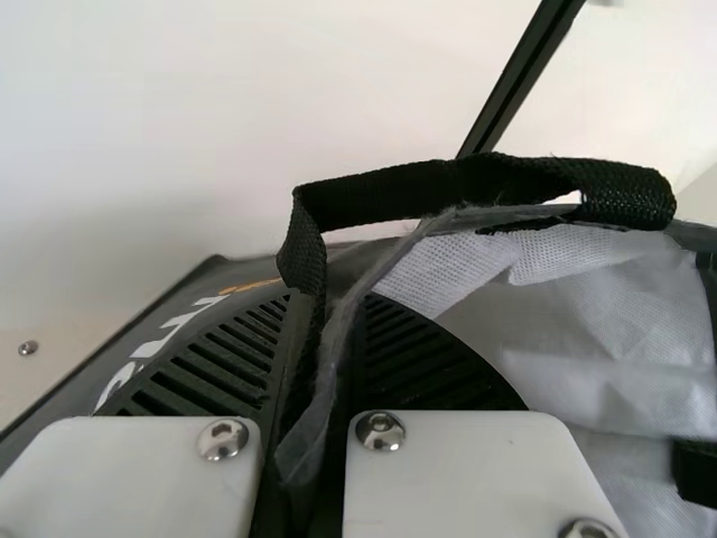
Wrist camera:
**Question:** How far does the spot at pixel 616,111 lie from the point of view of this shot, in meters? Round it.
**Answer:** 0.45 meters

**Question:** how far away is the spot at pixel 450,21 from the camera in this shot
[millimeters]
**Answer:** 308 millimeters

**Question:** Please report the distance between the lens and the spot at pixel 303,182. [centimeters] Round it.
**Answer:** 39 centimeters

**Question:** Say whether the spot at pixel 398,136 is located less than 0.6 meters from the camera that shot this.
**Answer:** yes

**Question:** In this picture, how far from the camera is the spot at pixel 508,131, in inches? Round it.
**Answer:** 16 inches

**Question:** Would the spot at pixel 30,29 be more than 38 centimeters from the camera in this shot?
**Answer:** no

